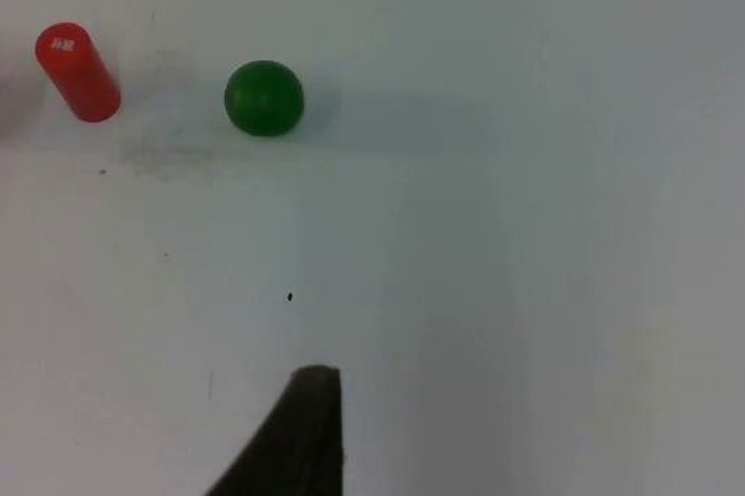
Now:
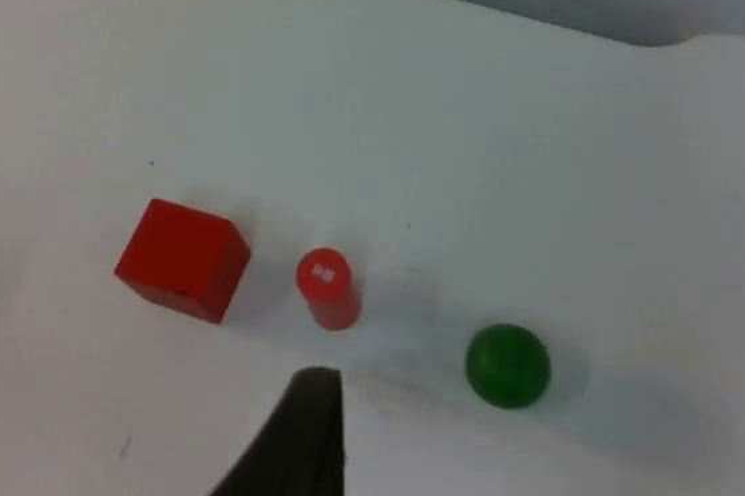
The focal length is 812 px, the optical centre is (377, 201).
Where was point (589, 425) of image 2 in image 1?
[348, 138]
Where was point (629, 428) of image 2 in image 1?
[382, 131]
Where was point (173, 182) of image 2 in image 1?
out of view
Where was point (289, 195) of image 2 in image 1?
[23, 16]
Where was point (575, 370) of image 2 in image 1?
[328, 99]
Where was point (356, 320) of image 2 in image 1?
[117, 108]
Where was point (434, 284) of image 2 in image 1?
[185, 60]
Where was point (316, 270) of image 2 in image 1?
[55, 44]
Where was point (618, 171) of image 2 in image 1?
out of view
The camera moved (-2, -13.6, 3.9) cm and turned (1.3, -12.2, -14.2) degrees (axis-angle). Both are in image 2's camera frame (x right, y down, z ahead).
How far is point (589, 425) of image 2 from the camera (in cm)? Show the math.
Match in image 1: (348, 138)
Lens distortion: small
With the camera's turn undone = (348, 138) rotated by (-1.3, 12.2, 14.2) degrees = (535, 172)
Disparity in y = 172 - 425 = -253 px
Pixels from centre = 172 - 201 = -29 px
Depth = (focal length · move down - pixels from centre · move ahead) / disparity = (812 · (-13.6) - (-29) · 3.9) / (-253) = (-11043.2 - (-113.1)) / (-253) = -10930.1 / (-253) = 43.2 cm
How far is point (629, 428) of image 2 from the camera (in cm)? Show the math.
Match in image 1: (382, 131)
Lens distortion: small
With the camera's turn undone = (382, 131) rotated by (-1.3, 12.2, 14.2) degrees = (571, 173)
Disparity in y = 173 - 428 = -255 px
Pixels from centre = 173 - 201 = -28 px
Depth = (focal length · move down - pixels from centre · move ahead) / disparity = (812 · (-13.6) - (-28) · 3.9) / (-255) = (-11043.2 - (-109.2)) / (-255) = -10934 / (-255) = 42.9 cm
